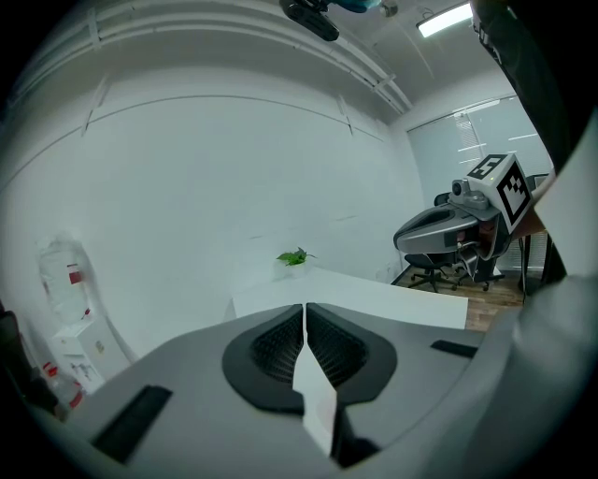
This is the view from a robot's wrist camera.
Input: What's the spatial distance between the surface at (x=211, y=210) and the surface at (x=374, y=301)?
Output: 92.2 cm.
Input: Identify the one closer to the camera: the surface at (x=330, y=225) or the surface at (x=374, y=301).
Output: The surface at (x=374, y=301).
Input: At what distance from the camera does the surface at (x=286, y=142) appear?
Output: 95.8 cm.
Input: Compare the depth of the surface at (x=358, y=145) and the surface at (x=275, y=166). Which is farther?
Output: The surface at (x=358, y=145).
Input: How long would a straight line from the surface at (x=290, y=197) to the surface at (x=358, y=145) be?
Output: 118.2 cm.
